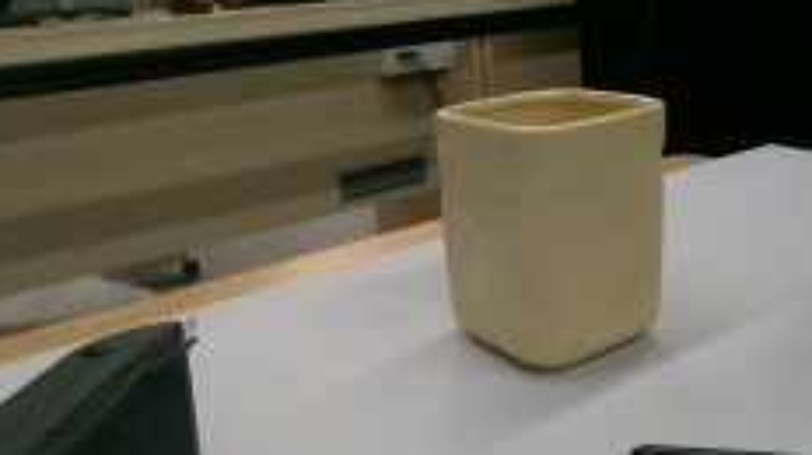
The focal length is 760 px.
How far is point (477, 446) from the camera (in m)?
0.290
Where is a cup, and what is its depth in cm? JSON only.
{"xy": [547, 152], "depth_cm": 29.2}
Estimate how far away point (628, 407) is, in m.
0.307
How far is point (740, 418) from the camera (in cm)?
29.5
